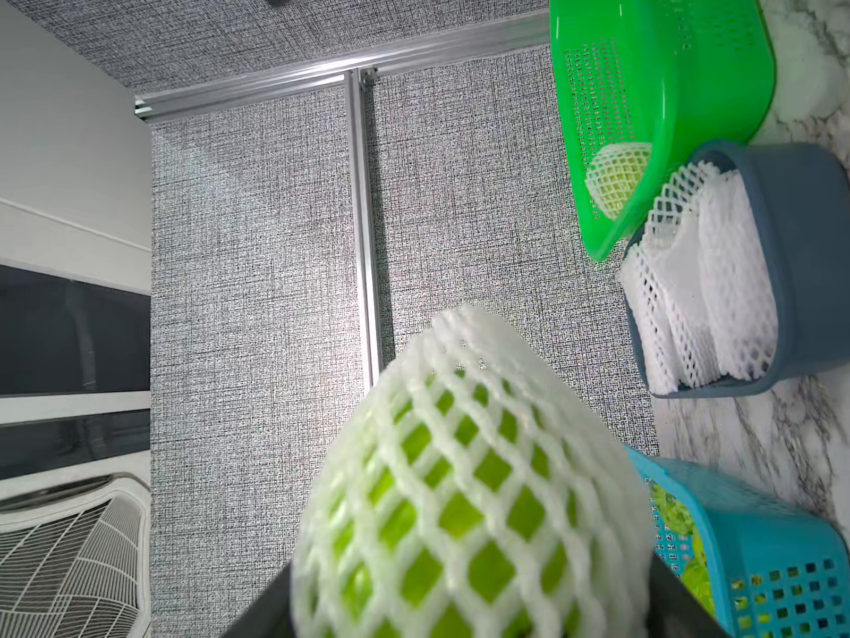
(1) In the wrist camera image, what side-to-side and up-down translation aligns the tool tip with the green basket at (664, 69)? [centimeters]
Solution: Right: 12 cm / up: 12 cm
(2) For a straight-on approach to the blue basket at (781, 577), what lateral and vertical repositioning does the gripper need first? [centimeters]
Solution: Right: 20 cm / down: 15 cm
(3) Range to the green basket at (664, 69)? [centimeters]
Solution: Roughly 23 cm
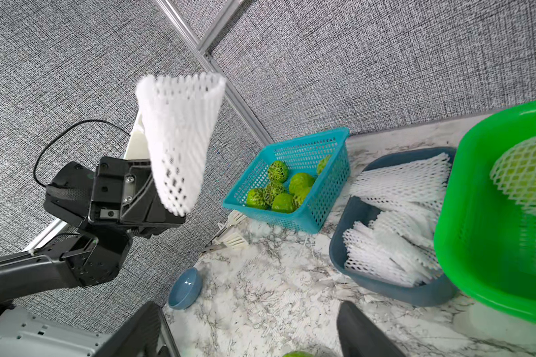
(4) Range to the dark blue tray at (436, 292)? [centimeters]
Solution: Roughly 27 cm
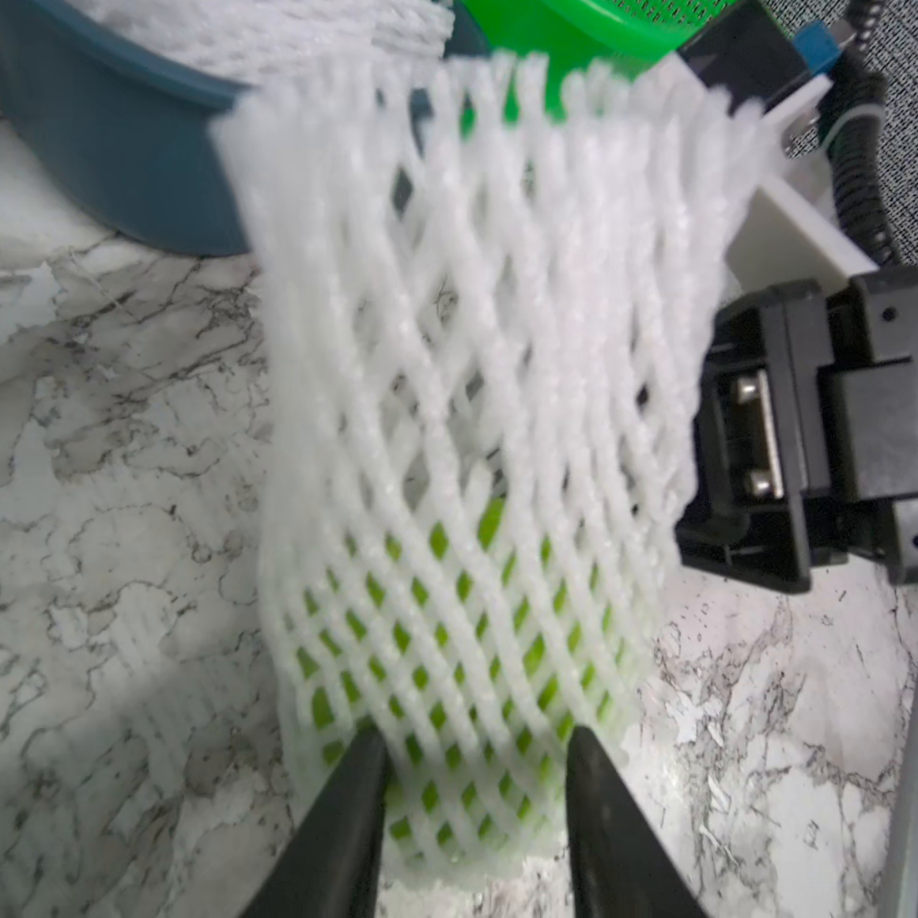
(5) Range to the blue basket at (111, 112)? [centimeters]
Solution: Roughly 13 cm
